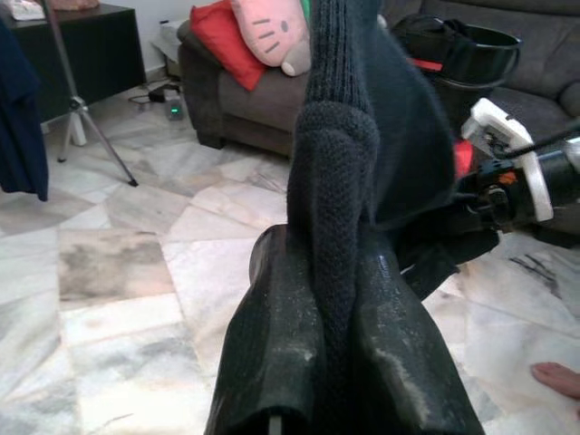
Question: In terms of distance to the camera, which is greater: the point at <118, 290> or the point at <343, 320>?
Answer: the point at <118, 290>

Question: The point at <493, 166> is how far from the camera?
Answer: 0.305 metres

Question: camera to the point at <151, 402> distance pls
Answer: 0.845 metres

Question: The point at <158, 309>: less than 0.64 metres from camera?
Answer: no

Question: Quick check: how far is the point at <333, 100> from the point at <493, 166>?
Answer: 0.284 metres

